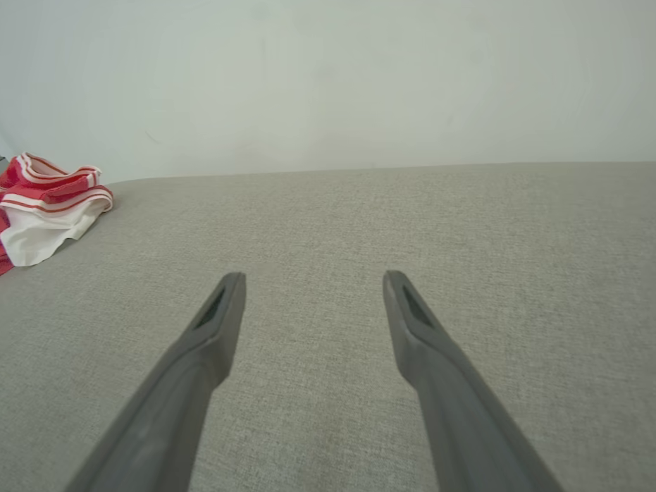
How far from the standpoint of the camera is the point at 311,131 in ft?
1.856

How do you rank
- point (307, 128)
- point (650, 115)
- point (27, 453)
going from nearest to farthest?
point (27, 453)
point (650, 115)
point (307, 128)

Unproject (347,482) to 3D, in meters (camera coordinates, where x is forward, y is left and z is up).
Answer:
(0.153, -0.009, -0.106)

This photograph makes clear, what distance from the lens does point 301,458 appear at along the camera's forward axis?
16.5 cm

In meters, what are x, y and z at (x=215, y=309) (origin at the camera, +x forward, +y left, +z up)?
(0.088, 0.029, -0.016)

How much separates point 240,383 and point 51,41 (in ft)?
2.573

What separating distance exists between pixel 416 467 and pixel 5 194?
19.87 inches

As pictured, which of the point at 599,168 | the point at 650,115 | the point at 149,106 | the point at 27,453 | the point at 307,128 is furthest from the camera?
the point at 149,106

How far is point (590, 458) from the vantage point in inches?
5.51

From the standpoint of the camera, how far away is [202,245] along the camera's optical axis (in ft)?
1.036

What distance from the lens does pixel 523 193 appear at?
0.968ft

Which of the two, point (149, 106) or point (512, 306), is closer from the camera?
point (512, 306)

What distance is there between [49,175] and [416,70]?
1.591ft

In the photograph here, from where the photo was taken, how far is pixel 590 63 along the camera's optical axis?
39.7 centimetres

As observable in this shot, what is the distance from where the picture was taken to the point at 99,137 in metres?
0.731

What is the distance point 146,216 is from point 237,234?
15.4 centimetres

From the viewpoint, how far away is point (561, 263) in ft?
0.724

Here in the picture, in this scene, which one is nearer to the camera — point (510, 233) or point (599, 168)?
point (510, 233)

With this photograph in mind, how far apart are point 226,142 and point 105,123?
294 mm

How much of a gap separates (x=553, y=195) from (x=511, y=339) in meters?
0.163

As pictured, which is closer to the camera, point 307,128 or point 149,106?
point 307,128

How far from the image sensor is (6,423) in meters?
0.216

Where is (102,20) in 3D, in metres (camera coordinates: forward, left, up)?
(0.563, 0.383, 0.383)
